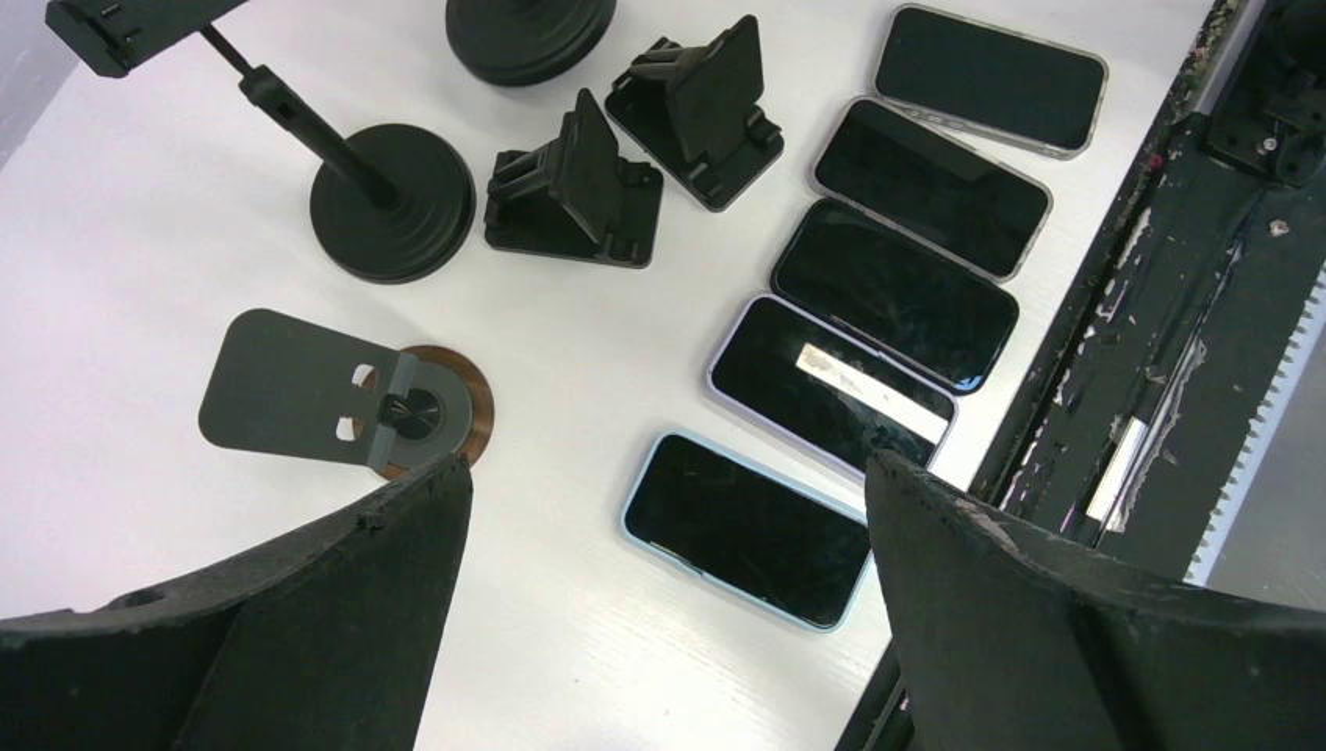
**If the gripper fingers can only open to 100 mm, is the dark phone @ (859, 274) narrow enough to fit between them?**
yes

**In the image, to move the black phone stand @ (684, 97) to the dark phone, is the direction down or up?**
down

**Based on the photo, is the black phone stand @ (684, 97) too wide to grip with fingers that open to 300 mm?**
no

